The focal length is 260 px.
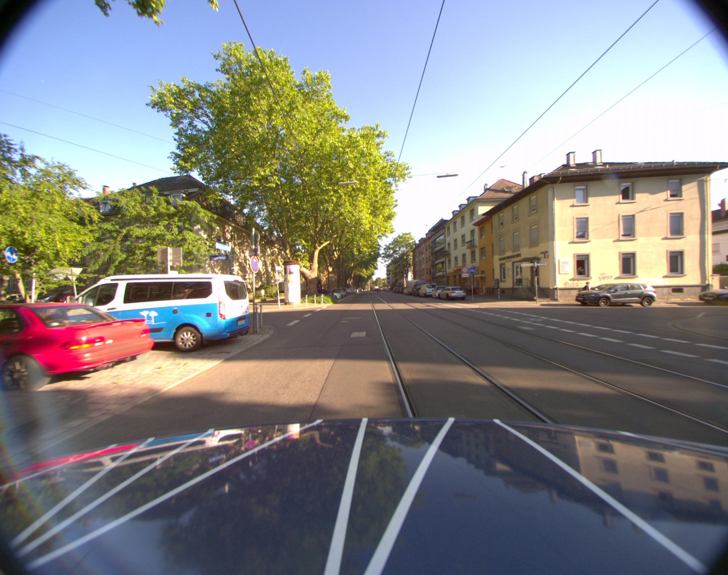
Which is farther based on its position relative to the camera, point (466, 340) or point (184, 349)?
point (466, 340)

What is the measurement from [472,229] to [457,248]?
6.32 m

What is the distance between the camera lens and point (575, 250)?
2067 centimetres

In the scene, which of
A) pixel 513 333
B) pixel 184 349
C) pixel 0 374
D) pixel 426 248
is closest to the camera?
pixel 0 374

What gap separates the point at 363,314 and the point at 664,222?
24754 mm

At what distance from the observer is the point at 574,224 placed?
67.6ft

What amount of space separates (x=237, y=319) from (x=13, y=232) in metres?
10.0

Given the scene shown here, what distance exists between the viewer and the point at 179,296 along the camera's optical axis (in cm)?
679

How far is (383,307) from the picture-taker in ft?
68.7

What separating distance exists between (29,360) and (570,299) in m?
27.6

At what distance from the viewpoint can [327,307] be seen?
21913 mm

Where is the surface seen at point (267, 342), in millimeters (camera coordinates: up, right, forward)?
(-1782, -3335, 8725)

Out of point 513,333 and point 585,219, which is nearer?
point 513,333

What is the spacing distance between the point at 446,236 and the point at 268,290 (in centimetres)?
3413

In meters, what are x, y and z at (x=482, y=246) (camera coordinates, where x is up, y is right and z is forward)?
(5.90, 15.87, 34.81)

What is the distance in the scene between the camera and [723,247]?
32490 mm

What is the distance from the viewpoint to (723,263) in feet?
98.7

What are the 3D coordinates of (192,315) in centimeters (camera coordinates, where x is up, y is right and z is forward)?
(-66, -447, 661)

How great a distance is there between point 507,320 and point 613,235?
16919 mm

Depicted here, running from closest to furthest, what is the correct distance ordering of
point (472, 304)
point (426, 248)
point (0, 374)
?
point (0, 374)
point (472, 304)
point (426, 248)

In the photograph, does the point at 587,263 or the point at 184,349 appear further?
the point at 587,263

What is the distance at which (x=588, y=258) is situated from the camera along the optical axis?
67.8 feet

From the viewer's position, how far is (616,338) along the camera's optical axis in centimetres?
762
